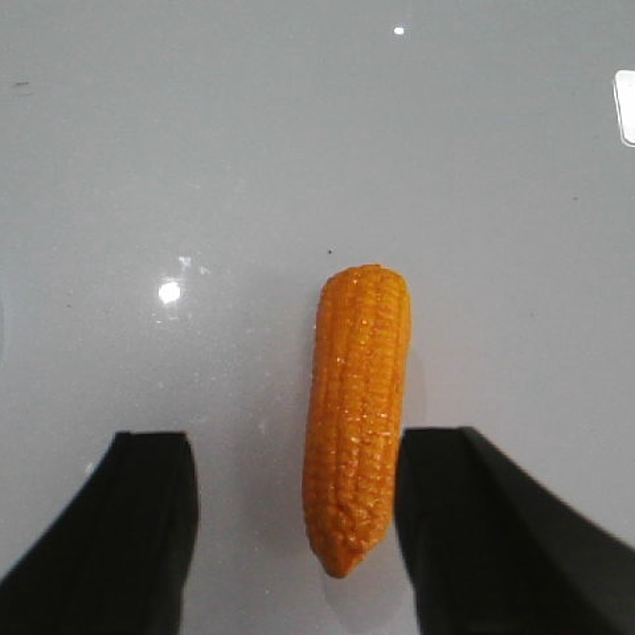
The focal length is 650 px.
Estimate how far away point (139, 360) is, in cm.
32.5
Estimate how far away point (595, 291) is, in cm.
34.3
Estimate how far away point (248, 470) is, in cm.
29.7
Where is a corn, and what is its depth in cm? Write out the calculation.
Position in the image: (365, 303)
Opposite edges: (341, 577), (368, 265)
Size in the image = sqrt((368 - 341)^2 + (577 - 265)^2) = 313 px
Physical size: about 13.4 cm
Distance = focal length * physical size / size in the image = 650 * 13.4 / 313 = 27.8 cm
